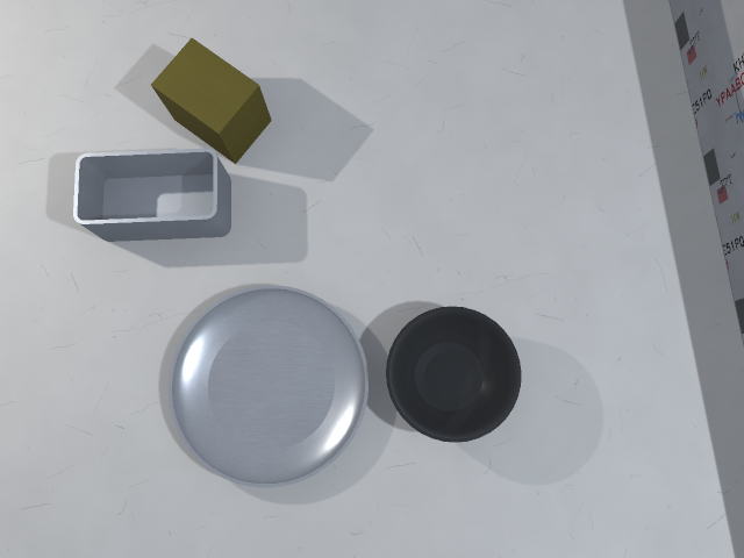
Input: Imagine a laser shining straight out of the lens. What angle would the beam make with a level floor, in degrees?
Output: 78°.
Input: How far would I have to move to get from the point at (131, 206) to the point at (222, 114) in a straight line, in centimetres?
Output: 13.7cm.
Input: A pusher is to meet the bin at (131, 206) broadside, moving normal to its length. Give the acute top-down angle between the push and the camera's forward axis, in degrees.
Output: 2°.
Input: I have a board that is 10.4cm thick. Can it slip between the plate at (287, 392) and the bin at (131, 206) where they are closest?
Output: Nope.
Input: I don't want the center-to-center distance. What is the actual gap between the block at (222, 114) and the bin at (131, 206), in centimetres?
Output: 1.2cm.
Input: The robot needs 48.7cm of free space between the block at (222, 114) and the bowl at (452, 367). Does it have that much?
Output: Nope.
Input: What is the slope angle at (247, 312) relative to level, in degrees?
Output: 21°.
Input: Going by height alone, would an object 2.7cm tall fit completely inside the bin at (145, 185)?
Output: Yep.
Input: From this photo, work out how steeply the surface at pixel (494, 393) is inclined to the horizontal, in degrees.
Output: 50°.
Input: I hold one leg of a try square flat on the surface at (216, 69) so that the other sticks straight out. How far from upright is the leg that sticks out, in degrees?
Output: 0°.
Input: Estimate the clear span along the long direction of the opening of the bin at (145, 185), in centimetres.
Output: 11.9cm.
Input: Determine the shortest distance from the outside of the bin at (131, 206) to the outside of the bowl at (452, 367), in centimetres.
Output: 19.0cm.
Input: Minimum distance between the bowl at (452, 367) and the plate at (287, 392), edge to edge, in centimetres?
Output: 2.1cm.
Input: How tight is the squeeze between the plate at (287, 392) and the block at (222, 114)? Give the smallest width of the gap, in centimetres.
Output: 12.8cm.
